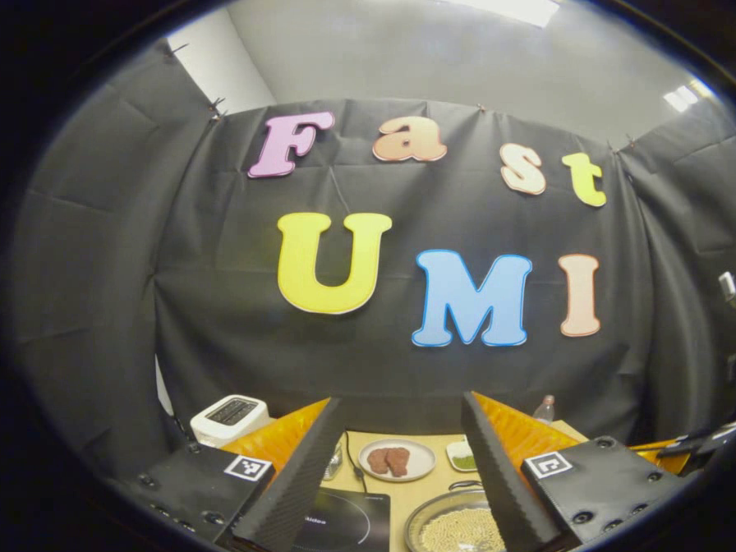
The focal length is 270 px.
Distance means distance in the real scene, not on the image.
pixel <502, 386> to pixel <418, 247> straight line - 50.8 cm
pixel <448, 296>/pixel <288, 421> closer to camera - pixel <288, 421>
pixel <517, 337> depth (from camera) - 61.4 cm
